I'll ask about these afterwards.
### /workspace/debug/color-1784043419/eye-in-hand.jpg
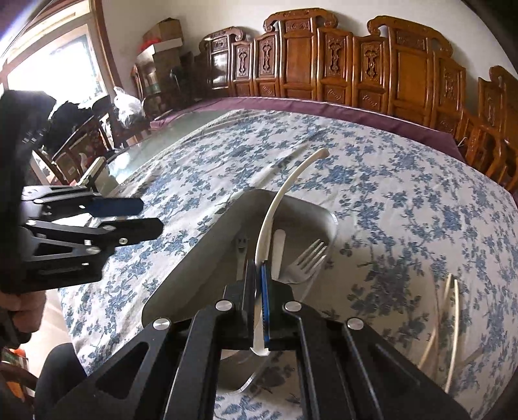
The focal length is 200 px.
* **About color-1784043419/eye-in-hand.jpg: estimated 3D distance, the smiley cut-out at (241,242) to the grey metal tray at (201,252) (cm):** 6.3
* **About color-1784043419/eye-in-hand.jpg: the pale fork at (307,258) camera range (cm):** 22.3
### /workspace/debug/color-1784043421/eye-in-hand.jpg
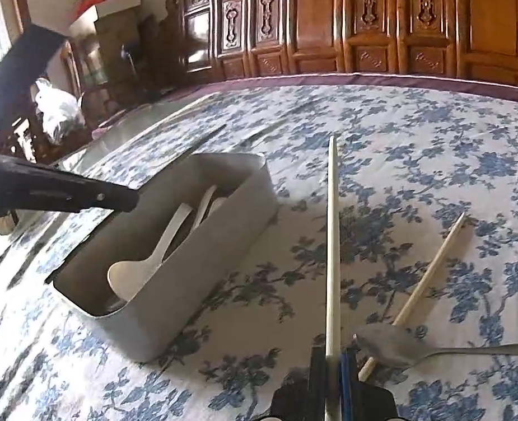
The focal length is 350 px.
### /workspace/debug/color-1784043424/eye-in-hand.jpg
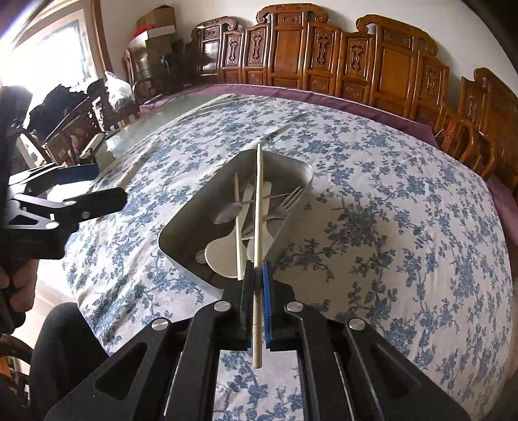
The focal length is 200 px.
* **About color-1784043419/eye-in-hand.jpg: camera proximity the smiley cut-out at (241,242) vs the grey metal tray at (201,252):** grey metal tray
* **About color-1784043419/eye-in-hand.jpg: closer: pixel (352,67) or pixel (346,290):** pixel (346,290)
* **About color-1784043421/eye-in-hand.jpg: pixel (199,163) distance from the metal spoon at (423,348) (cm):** 29.4
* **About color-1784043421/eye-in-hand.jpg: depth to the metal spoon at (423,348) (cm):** 17.5
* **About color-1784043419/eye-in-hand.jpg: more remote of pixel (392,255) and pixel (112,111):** pixel (112,111)
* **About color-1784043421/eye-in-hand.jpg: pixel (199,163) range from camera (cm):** 37.9
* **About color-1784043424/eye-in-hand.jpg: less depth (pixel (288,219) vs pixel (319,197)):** pixel (288,219)
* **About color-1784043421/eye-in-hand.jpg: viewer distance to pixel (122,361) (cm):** 23.5
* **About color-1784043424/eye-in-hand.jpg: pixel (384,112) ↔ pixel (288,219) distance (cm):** 107.6
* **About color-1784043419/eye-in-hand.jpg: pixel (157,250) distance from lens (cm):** 27.4
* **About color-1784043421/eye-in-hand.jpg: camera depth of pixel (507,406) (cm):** 12.5
